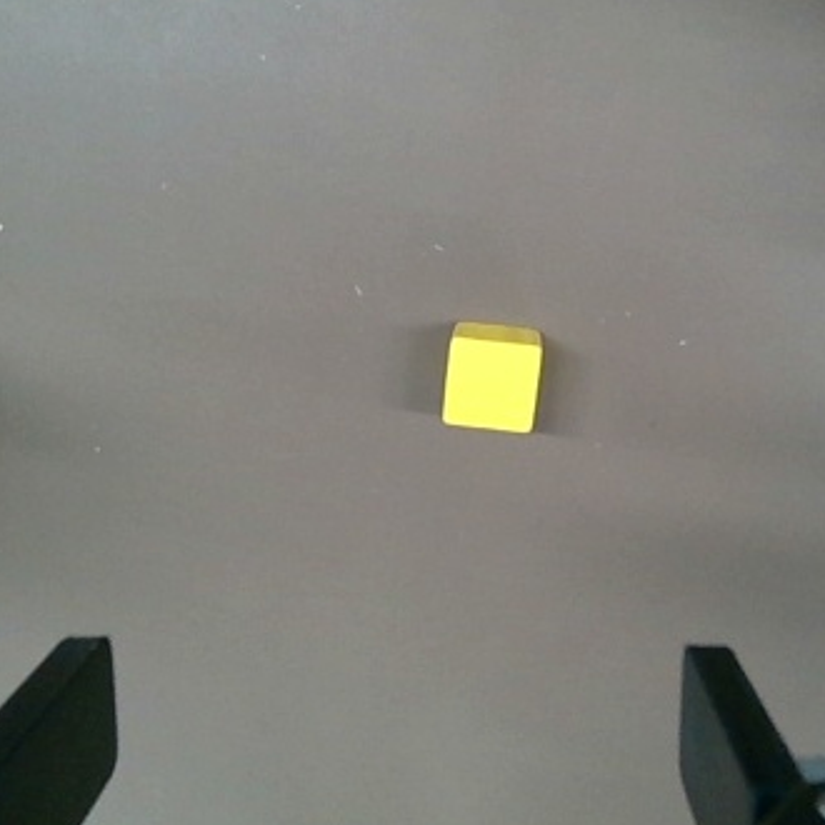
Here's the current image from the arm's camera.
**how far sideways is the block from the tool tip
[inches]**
right by 1.0 in

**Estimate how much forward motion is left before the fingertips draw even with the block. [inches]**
14.3 in

